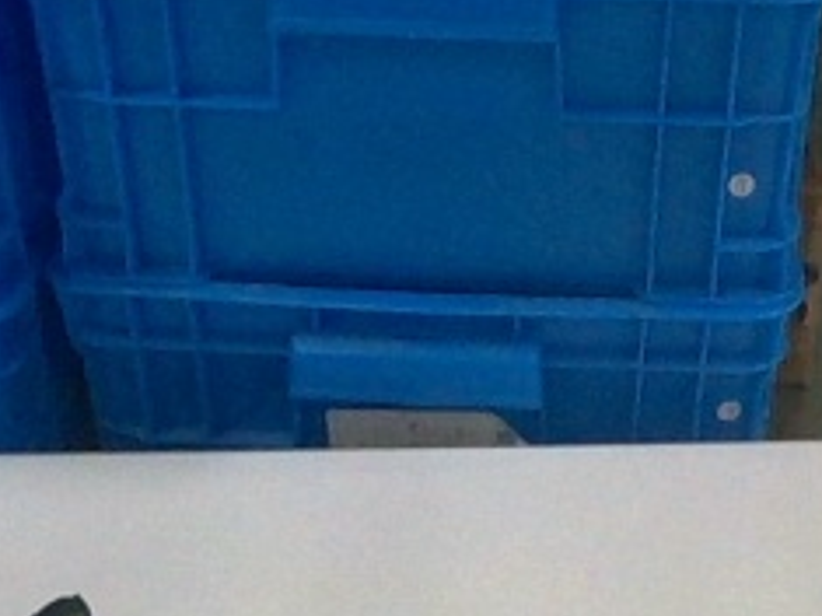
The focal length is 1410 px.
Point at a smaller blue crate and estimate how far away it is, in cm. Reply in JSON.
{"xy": [201, 362], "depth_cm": 58.7}
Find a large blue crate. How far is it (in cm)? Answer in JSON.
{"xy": [302, 96], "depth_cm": 53.0}
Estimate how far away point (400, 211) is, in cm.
55.7
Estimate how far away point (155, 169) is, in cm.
54.7
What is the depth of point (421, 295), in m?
0.572
